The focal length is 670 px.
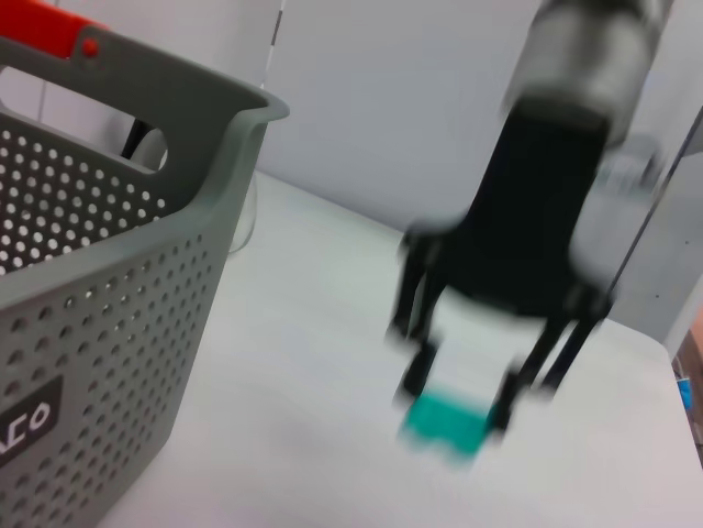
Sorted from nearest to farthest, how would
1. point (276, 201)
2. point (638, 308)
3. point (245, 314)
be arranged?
point (245, 314)
point (276, 201)
point (638, 308)

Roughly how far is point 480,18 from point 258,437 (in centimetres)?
60.7

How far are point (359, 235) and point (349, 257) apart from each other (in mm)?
83

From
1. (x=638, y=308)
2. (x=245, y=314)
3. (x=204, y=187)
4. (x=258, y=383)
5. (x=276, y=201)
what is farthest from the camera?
(x=638, y=308)

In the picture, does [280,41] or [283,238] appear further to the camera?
[280,41]

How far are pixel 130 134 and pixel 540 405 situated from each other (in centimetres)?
45.2

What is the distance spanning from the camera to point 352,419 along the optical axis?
0.438 m

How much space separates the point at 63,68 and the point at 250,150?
0.494 ft

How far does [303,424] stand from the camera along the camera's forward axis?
0.417 meters

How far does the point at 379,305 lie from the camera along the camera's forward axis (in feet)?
2.038

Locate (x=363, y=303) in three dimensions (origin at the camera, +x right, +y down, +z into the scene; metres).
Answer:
(0.017, 0.032, 0.614)

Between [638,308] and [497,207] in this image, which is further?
[638,308]

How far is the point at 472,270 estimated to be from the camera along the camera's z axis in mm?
330

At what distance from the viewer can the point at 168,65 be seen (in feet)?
1.106

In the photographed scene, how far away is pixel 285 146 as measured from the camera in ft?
2.948

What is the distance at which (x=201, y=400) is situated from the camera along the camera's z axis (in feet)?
1.329

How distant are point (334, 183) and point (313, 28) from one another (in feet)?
0.643

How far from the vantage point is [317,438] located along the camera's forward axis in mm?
408

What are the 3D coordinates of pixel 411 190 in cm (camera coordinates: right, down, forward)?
(8.7, -10.1, 87.2)

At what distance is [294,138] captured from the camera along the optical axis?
2.927 ft

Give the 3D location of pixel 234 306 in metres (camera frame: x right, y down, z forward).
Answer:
(-0.087, 0.030, 0.529)

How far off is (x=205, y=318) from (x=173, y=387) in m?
0.036
